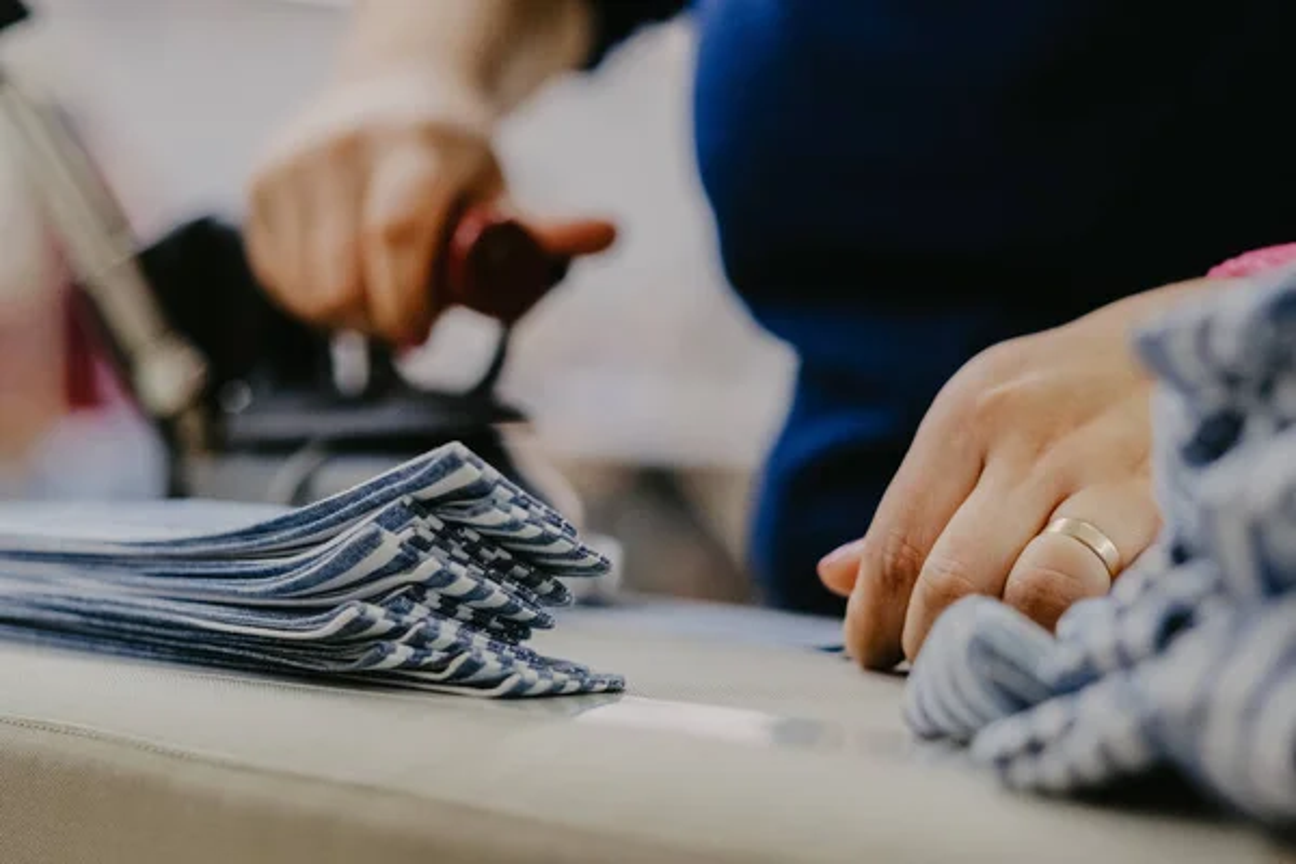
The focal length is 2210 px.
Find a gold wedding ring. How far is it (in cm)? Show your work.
Location: (1089, 541)
Opposite edges: (1055, 519), (1119, 562)
Size in pixels = sqrt((1119 - 1055)^2 + (562 - 519)^2) = 77 px
True size: about 2.0 cm
Distance = focal length * true size / size in pixels = 2210 * 2.0 / 77 = 57.4 cm
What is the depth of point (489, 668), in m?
0.547
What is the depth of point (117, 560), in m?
0.605
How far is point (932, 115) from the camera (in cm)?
83.2
